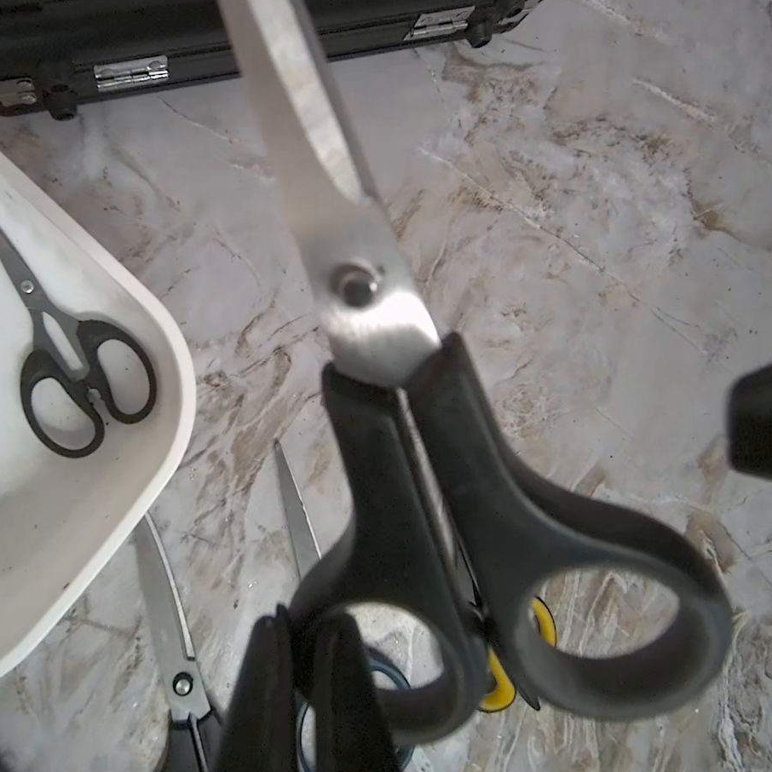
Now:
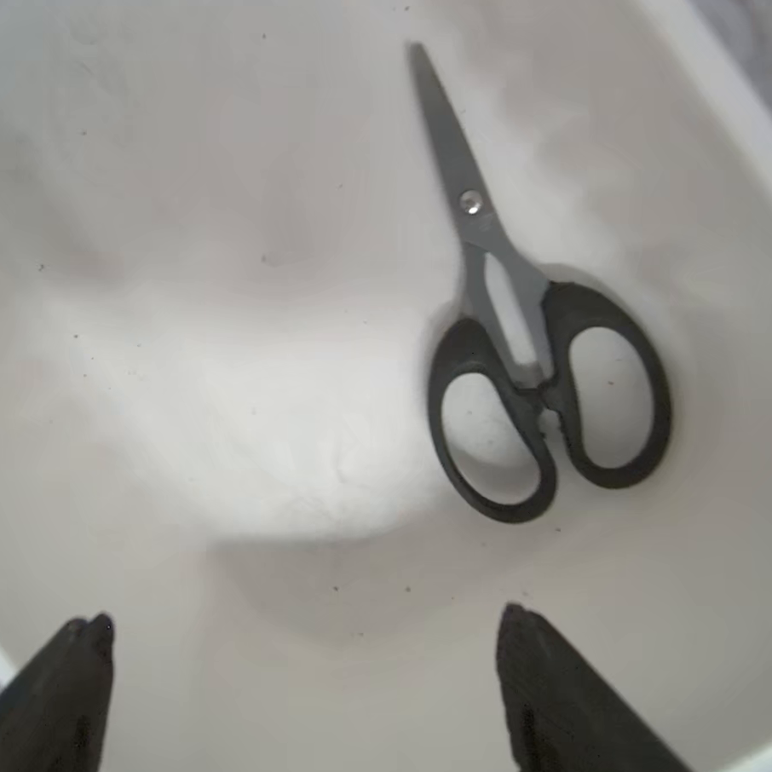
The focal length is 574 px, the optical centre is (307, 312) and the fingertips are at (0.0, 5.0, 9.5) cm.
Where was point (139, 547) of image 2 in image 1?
out of view
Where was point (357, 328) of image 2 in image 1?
out of view
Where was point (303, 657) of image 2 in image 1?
out of view
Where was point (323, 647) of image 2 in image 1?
out of view
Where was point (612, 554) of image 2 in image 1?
[142, 462]
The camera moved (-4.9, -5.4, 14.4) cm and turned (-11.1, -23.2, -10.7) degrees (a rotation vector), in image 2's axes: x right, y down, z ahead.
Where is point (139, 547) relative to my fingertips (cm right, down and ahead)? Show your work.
Same point in image 1: out of view, so can't triangulate
Depth by eye ≈ 16.2 cm
Right of the camera ≈ -4.7 cm
Down from the camera ≈ 6.2 cm
From the fingertips = (right, down, depth) − fingertips = (-4.7, 6.2, 16.2) − (0.0, 5.0, 9.5) = (-4.7, 1.2, 6.7) cm
Would the fingertips close on that exact spot? no
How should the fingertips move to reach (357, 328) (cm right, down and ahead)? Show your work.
Same point in image 1: out of view, so can't triangulate
Depth by eye ≈ 15.9 cm
Right of the camera = (x − centre x) × depth ÷ focal length = (357 − 307) × 15.9 ÷ 574 = 1.4 cm
Down from the camera = (y − centre y) × depth ÷ focal length = (328 − 312) × 15.9 ÷ 574 = 0.4 cm
From the fingertips = (right, down, depth) − fingertips = (1.4, 0.4, 15.9) − (0.0, 5.0, 9.5) = (1.4, -4.6, 6.4) cm
Would the fingertips close on that exact spot? no
